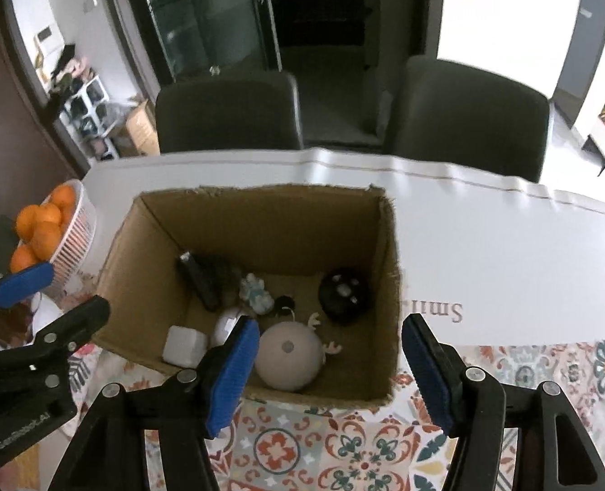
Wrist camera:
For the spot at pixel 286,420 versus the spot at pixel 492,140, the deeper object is the spot at pixel 492,140.
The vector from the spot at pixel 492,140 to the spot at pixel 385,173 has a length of 31.4 centimeters.
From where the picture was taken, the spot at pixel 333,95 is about 188.9 centimeters away.
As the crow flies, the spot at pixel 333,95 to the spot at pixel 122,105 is 149.0 centimeters.
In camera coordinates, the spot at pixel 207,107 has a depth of 50.7 centimeters.
